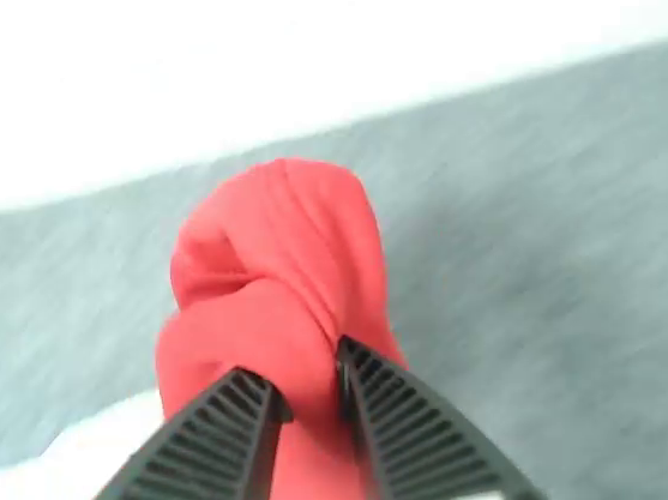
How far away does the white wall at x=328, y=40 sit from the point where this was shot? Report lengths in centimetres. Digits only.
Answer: 42.2
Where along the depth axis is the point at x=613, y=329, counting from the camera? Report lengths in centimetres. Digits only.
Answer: 34.3
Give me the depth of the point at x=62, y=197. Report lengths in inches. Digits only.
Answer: 20.4
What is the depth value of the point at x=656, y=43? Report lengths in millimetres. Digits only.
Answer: 436
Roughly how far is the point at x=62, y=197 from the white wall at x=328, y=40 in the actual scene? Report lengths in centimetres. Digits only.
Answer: 28.9
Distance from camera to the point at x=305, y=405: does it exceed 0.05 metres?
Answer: yes
